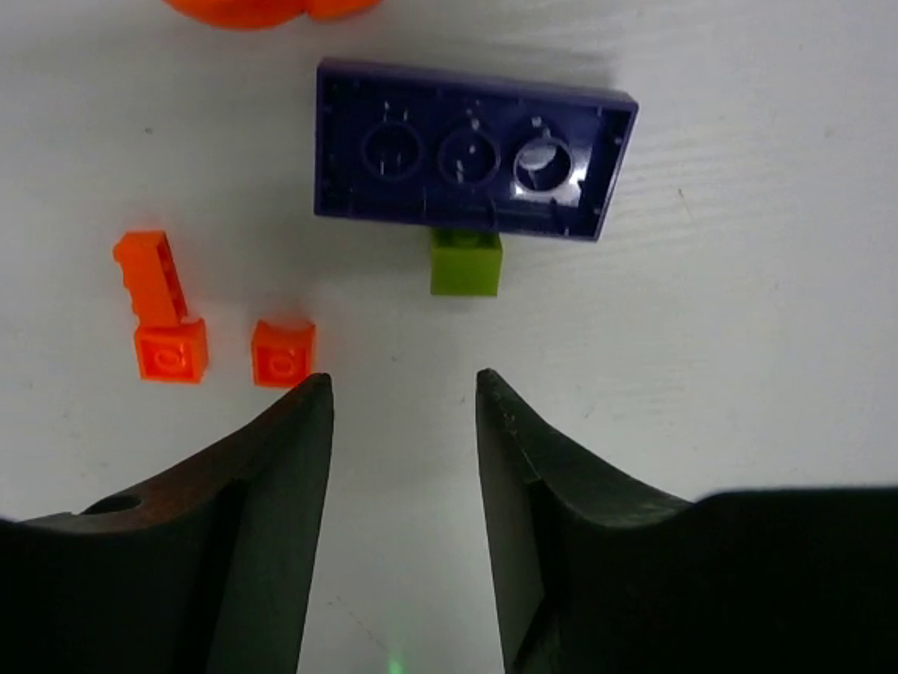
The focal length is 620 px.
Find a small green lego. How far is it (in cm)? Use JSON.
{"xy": [466, 261], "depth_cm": 13.9}
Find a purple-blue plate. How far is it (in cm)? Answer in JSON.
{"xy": [470, 148], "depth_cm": 12.6}
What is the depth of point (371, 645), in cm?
26.9
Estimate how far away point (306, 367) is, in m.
0.164
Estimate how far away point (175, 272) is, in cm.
15.3
